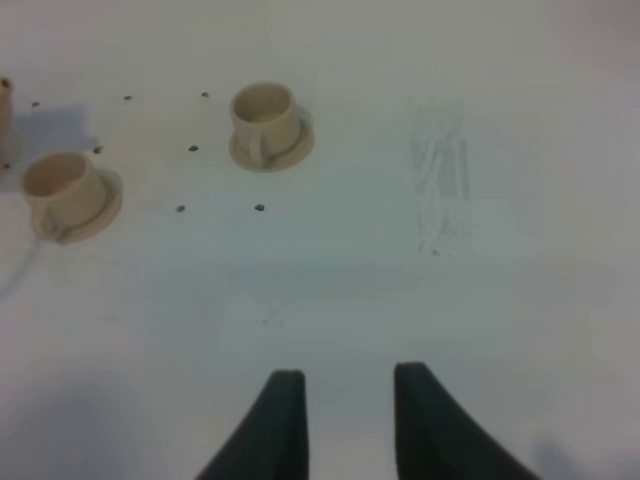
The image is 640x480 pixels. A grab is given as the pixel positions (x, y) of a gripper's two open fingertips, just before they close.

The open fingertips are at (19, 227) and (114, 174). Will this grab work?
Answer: Yes

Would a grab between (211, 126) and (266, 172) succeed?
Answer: No

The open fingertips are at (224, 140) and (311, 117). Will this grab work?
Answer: Yes

